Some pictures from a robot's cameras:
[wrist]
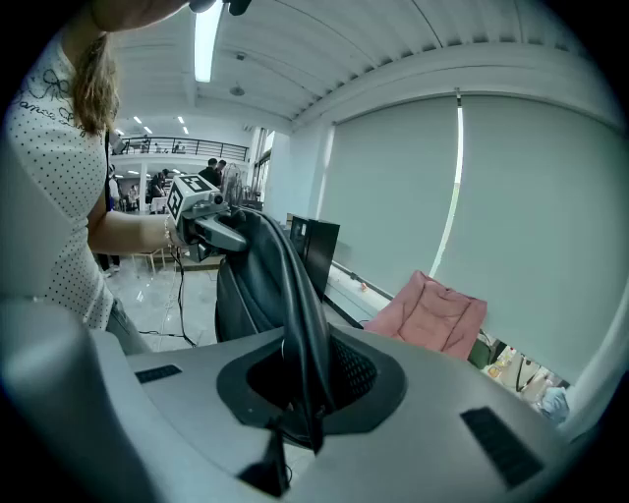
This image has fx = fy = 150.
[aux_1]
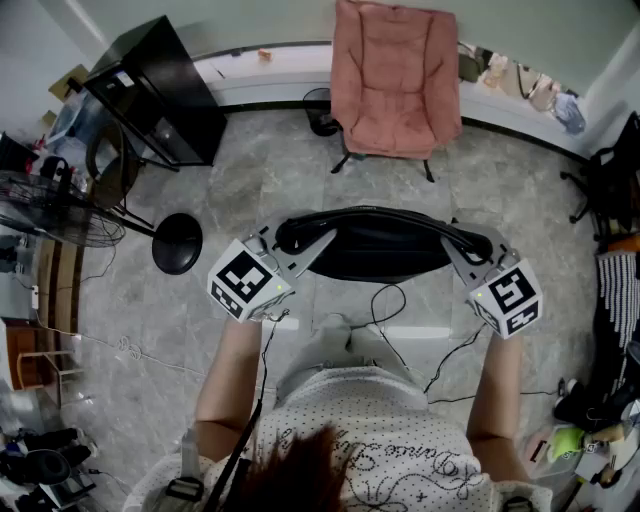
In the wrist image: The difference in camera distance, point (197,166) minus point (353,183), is 2.68 m.
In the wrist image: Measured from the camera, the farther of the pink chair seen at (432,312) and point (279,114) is point (279,114).
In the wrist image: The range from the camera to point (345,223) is 1.89 m.
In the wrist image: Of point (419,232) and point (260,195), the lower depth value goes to point (419,232).
